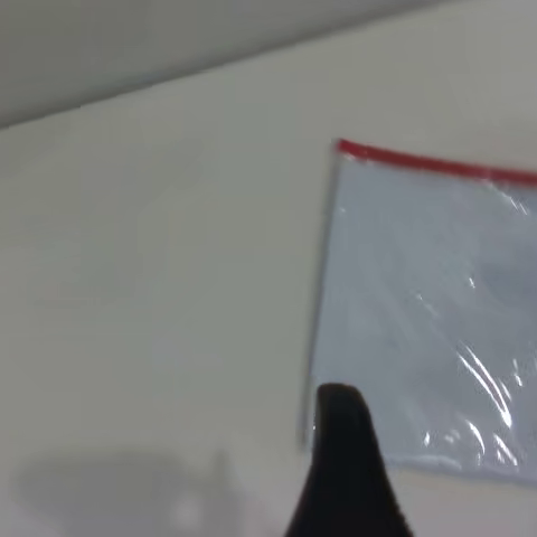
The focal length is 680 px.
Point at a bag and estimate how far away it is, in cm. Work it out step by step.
Pixel: (449, 323)
Endpoints: (438, 470), (477, 165)
Apparent size = √((477 − 438)² + (470 − 165)²) = 307 px
Physical size ≈ 23.3 cm
Distance = focal length × physical size / apparent size = 680 × 23.3 / 307 = 51.6 cm
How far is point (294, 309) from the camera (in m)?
0.49
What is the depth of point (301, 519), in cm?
8.6
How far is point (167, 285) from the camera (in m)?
0.48
